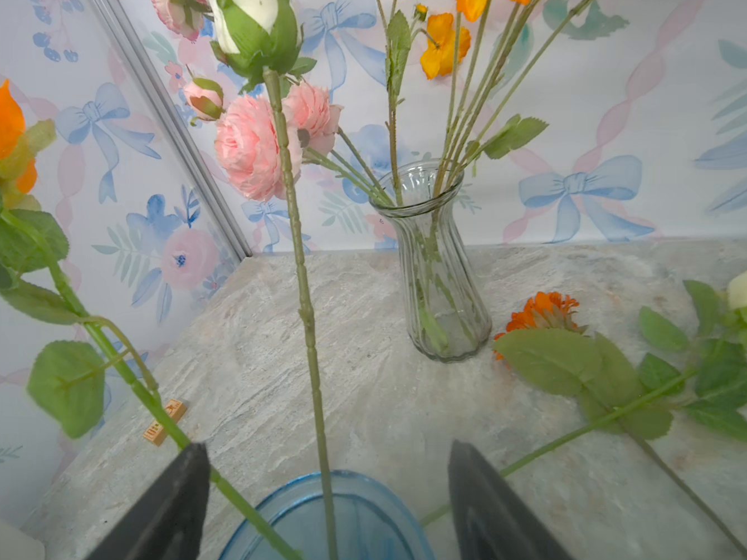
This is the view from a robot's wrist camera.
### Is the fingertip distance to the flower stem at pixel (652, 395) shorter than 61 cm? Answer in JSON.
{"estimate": true}

